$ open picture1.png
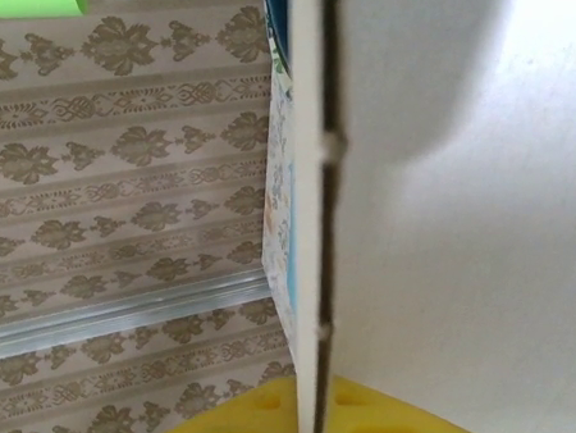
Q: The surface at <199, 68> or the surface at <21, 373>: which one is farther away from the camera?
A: The surface at <21, 373> is farther.
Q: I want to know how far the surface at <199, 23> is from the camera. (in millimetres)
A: Looks like 513 millimetres.
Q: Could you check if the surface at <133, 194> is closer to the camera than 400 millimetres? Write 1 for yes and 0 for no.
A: 0
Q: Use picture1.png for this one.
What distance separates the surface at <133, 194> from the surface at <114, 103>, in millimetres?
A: Roughly 156 millimetres.
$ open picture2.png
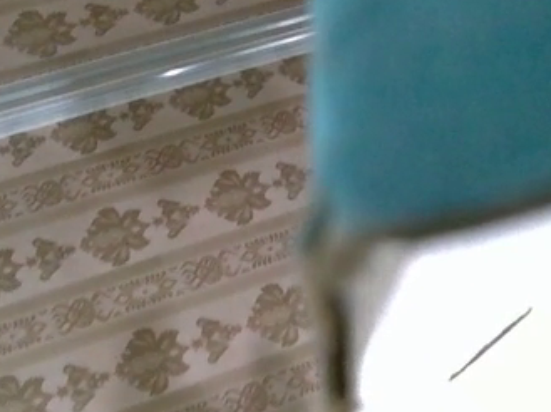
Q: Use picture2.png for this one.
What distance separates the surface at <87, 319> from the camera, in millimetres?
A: It's about 673 millimetres away.
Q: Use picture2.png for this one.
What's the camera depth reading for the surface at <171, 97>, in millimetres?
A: Roughly 782 millimetres.
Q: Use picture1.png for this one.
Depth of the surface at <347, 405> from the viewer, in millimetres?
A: About 80 millimetres from the camera.
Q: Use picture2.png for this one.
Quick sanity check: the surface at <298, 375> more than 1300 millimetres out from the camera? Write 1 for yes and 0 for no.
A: 0
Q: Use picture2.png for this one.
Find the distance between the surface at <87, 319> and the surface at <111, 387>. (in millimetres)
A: The distance is about 75 millimetres.
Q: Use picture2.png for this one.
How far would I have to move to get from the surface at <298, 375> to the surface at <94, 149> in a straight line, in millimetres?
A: Roughly 339 millimetres.
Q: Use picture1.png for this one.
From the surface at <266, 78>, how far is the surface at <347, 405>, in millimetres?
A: Best guess: 547 millimetres.
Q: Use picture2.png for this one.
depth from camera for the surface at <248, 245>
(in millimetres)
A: Looks like 704 millimetres.
